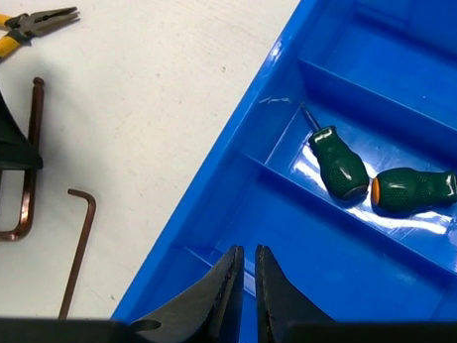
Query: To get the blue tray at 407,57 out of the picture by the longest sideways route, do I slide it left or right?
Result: left
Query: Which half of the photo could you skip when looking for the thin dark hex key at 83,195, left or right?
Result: right
